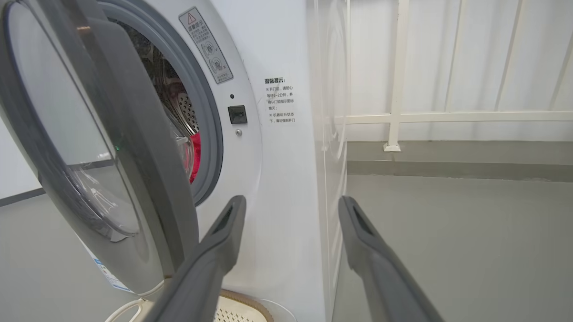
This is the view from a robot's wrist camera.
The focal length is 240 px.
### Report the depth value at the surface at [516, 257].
55.0 cm or so.

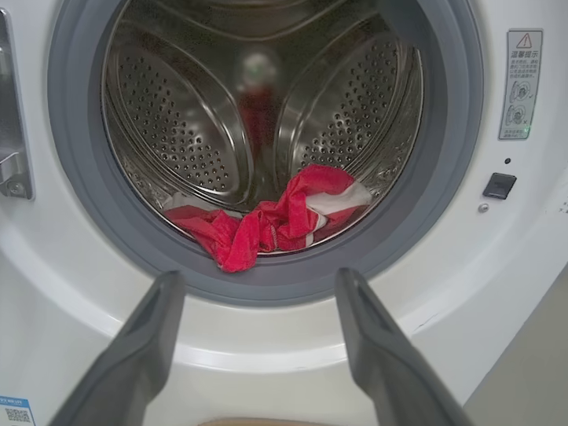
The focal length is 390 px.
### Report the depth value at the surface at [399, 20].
28.0 cm or so.

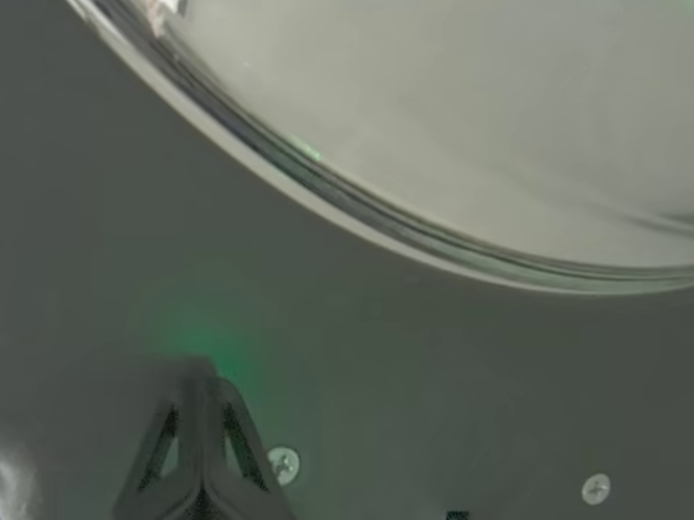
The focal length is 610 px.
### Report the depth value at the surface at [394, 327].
13.0 cm or so.

